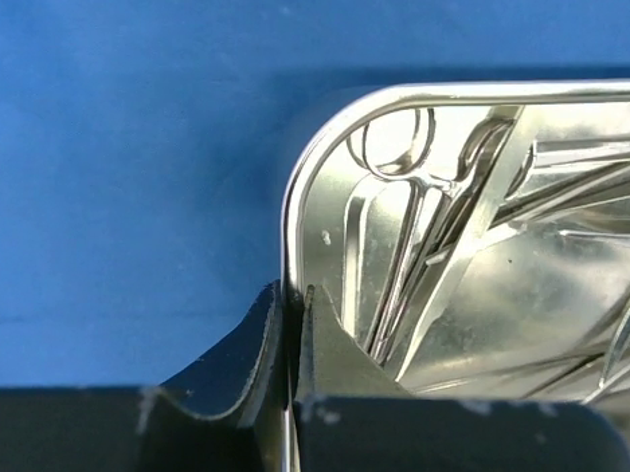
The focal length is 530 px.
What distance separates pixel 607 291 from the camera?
0.731 feet

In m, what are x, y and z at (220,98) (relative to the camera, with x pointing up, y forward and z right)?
(0.049, 0.189, -0.034)

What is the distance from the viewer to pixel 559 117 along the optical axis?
0.623 feet

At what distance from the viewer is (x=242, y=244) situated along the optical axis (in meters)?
0.21

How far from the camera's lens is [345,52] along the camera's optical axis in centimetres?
18.8

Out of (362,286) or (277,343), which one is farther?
(362,286)

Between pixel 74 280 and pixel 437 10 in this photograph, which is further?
pixel 74 280

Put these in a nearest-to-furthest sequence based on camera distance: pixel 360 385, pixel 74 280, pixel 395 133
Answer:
pixel 360 385 → pixel 395 133 → pixel 74 280

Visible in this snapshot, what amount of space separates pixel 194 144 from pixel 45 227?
0.07 m

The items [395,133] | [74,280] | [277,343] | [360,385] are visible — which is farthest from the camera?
[74,280]

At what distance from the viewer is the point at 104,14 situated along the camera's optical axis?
17.6cm

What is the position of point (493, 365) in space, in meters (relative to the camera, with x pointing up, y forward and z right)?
(-0.055, 0.224, 0.076)

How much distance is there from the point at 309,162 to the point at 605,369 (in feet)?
0.60

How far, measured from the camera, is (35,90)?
0.18 metres

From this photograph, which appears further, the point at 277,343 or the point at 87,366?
the point at 87,366

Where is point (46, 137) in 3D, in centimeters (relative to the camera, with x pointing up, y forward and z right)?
(3.5, 18.8, -9.6)

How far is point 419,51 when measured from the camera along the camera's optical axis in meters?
0.19

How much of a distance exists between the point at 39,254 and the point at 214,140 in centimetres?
8.1

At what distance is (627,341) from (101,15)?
249 millimetres

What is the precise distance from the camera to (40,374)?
0.22 meters

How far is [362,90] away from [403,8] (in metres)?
0.03

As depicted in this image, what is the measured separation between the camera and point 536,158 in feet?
0.63

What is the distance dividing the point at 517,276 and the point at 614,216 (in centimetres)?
4.6
